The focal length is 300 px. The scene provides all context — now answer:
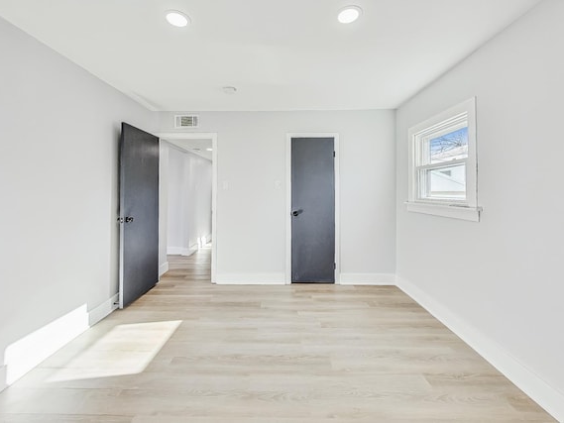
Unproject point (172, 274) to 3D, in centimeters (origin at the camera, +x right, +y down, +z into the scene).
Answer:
(-167, 97, 462)

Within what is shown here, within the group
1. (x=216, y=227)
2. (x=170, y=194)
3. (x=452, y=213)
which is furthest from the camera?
(x=170, y=194)

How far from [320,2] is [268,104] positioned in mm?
2051

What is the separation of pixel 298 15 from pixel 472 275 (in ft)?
7.64

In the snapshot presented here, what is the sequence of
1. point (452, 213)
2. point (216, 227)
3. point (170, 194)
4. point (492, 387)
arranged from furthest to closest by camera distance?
point (170, 194) → point (216, 227) → point (452, 213) → point (492, 387)

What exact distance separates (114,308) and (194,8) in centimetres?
289

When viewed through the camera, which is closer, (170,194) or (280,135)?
(280,135)

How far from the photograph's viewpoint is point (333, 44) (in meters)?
2.30

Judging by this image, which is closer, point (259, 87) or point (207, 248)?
point (259, 87)

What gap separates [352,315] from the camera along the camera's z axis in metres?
3.09

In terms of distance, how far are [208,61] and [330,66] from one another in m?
1.06

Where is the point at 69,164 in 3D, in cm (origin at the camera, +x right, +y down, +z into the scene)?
(-178, -39, 250)

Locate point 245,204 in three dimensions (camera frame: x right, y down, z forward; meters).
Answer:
(-0.50, -0.09, 4.14)

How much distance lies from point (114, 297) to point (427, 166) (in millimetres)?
3638

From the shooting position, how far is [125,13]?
187cm

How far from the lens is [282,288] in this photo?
3.97 metres

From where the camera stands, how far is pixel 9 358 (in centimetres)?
191

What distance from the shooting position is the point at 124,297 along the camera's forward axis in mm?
3211

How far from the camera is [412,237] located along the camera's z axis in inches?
143

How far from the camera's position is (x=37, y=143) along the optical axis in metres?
2.15

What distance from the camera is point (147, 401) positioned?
5.79 ft

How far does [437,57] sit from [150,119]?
3339mm

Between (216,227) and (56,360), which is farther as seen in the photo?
(216,227)
